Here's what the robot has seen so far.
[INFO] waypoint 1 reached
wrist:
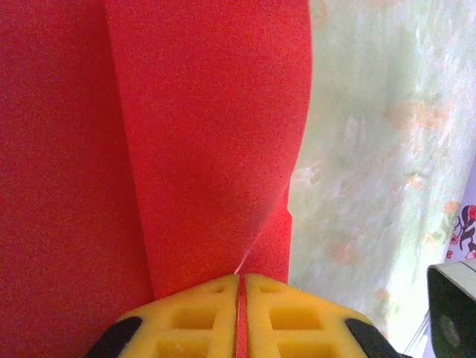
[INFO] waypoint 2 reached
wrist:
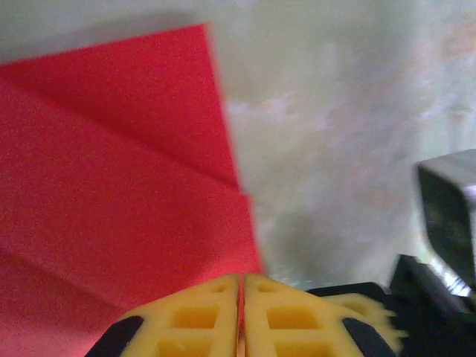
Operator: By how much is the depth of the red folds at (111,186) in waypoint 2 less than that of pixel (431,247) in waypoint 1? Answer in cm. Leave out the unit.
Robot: 31.2
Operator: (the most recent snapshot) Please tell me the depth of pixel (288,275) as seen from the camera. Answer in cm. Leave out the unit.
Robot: 14.6
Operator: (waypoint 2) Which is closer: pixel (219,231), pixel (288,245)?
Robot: pixel (219,231)
